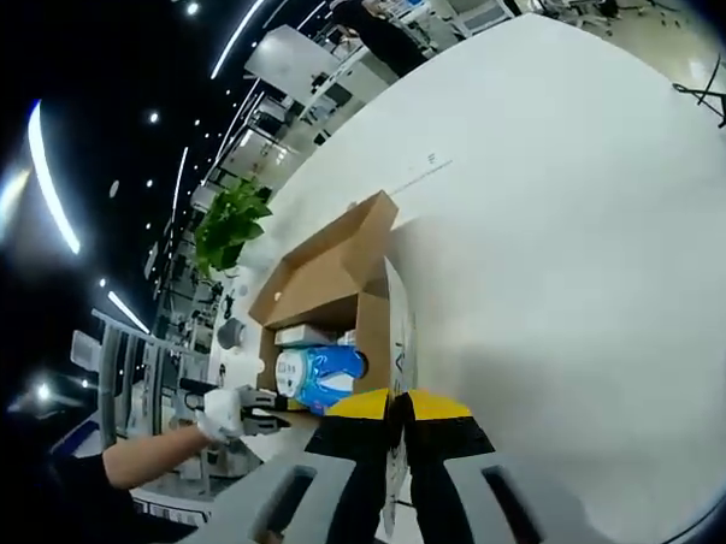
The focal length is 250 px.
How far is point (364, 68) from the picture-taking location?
7.305 ft

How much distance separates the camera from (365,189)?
1.751 ft

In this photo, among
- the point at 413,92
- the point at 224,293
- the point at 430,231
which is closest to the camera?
the point at 430,231

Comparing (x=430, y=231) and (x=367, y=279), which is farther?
(x=430, y=231)

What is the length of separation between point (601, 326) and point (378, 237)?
0.255 meters

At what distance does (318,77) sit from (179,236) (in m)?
5.139

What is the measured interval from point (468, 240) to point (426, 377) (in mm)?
170

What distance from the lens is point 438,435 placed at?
0.233 ft

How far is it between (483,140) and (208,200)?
694.3 cm

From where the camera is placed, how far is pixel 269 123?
16.029 ft

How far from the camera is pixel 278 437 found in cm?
46.0

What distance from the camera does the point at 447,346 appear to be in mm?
258

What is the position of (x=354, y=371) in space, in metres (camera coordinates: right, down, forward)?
(-0.011, 0.112, 0.271)

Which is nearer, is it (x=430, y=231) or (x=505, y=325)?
(x=505, y=325)

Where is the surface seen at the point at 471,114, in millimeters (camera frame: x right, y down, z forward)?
(186, -286, 363)

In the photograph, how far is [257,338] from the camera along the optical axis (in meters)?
0.738

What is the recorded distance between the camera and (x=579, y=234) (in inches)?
7.06

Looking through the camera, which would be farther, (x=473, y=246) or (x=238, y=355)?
(x=238, y=355)

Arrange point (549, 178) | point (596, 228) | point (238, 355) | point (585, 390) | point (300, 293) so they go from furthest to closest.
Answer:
point (238, 355)
point (300, 293)
point (549, 178)
point (596, 228)
point (585, 390)

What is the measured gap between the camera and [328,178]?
0.751 m

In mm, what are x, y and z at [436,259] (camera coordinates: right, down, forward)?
(93, -16, 314)

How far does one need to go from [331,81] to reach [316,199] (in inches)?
112.64

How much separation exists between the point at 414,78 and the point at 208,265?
908mm
